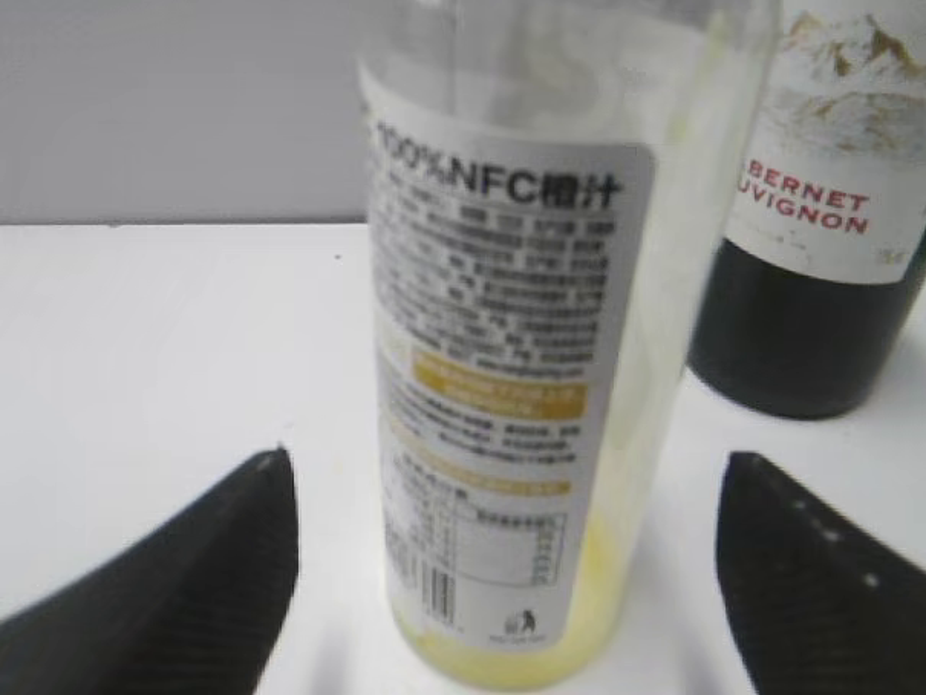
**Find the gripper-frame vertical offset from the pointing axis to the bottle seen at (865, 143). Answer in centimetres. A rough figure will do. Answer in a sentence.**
In the gripper frame, the vertical correction needed to align with the bottle seen at (865, 143) is 5 cm up.

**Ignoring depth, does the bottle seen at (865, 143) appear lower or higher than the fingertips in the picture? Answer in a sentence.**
The bottle seen at (865, 143) is higher in the picture.

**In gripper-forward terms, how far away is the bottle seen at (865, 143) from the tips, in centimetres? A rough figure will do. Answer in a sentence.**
Along where the gripper points, the separation between its tips and the bottle seen at (865, 143) is 6 cm.

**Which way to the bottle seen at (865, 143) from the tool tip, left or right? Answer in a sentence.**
Horizontally, the bottle seen at (865, 143) is offset from the gripper to the right.

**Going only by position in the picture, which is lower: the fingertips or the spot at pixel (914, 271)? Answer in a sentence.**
The fingertips are lower in the picture.

